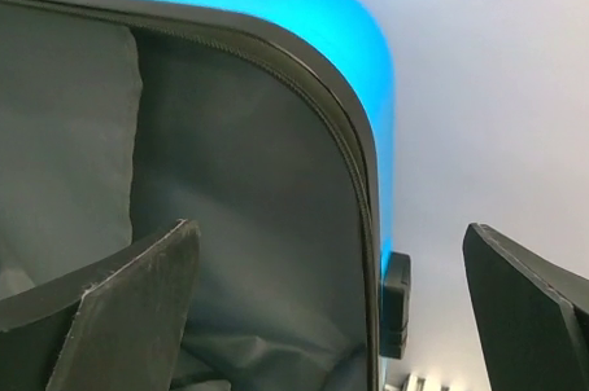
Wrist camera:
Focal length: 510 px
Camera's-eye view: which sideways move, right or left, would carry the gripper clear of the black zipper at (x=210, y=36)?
right

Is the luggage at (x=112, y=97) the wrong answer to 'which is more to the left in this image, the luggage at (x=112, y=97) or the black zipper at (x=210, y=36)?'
no

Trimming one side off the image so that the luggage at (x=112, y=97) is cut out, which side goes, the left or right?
left

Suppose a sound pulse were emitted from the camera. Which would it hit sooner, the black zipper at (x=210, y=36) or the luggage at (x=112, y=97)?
the black zipper

